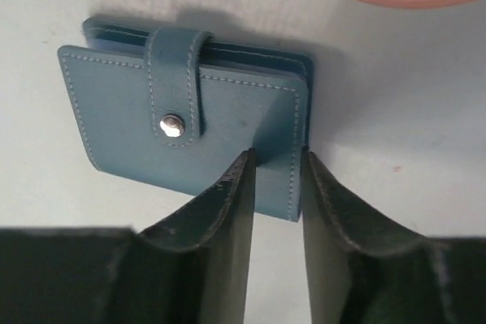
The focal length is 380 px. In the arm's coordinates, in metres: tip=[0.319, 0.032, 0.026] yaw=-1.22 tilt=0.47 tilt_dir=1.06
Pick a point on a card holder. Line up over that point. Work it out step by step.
Card holder: pixel (183, 97)
Where the gripper would land: (277, 157)
Offset right in the picture ≈ -0.035 m
Offset up in the picture ≈ 0.024 m
Picture right, in the arm's axes = (cos(yaw), sin(yaw)) = (cos(-1.22), sin(-1.22)) = (0.344, -0.939)
Picture up, in the arm's axes = (-sin(yaw), cos(yaw)) = (0.939, 0.344)
Move = offset right × picture right + offset up × picture up = -0.035 × (0.344, -0.939) + 0.024 × (0.939, 0.344) = (0.010, 0.041) m
New position = tip + move = (0.319, 0.032) + (0.010, 0.041) = (0.329, 0.073) m
Distance to move = √(0.010² + 0.041²) = 0.042 m
Lined up before moving (within 0.02 m)? 0.042 ≥ 0.02, so no
